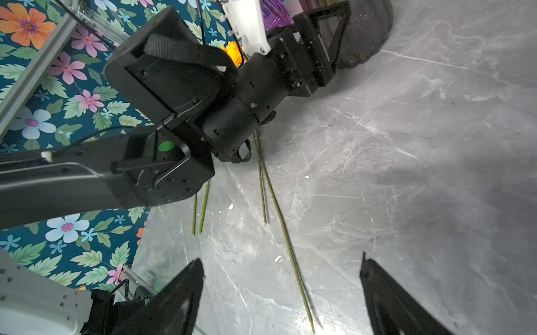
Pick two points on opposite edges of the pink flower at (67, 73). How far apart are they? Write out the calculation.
Actual span ≈ 7.4 cm
Edge pixels: (63, 81), (76, 61)
Span in the image = √((76 - 63)² + (81 - 61)²) = 24 px
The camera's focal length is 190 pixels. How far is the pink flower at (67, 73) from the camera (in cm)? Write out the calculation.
Distance from the camera = focal length × actual span / span in the image = 190 × 7.4 / 24 = 58.6 cm
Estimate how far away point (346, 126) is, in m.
0.26
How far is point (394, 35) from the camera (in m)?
0.26
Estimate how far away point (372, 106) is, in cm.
24.2
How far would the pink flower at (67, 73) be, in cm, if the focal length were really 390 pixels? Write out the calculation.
Distance from the camera = focal length × actual span / span in the image = 390 × 7.4 / 24 = 120.2 cm
